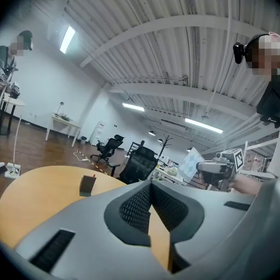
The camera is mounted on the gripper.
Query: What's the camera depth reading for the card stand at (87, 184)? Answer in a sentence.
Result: From the viewpoint of this photo, the card stand at (87, 184) is 0.48 m away.
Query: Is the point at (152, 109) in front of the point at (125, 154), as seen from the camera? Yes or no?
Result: Yes.
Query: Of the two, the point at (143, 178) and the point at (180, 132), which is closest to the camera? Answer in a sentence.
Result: Of the point at (143, 178) and the point at (180, 132), the shallower in depth is the point at (143, 178).
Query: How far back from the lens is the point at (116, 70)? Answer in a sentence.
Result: Relative to the camera, the point at (116, 70) sits at a depth of 2.35 m.
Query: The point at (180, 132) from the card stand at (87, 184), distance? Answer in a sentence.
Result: The segment joining the point at (180, 132) and the card stand at (87, 184) has a length of 5.12 m.
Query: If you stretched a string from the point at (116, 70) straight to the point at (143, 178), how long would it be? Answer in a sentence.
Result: The segment joining the point at (116, 70) and the point at (143, 178) has a length of 3.35 m.
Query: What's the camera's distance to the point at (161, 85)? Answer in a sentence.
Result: The estimated depth of the point at (161, 85) from the camera is 2.12 m.
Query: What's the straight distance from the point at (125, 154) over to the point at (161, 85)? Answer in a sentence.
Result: The vector from the point at (125, 154) to the point at (161, 85) has a length of 4.29 m.
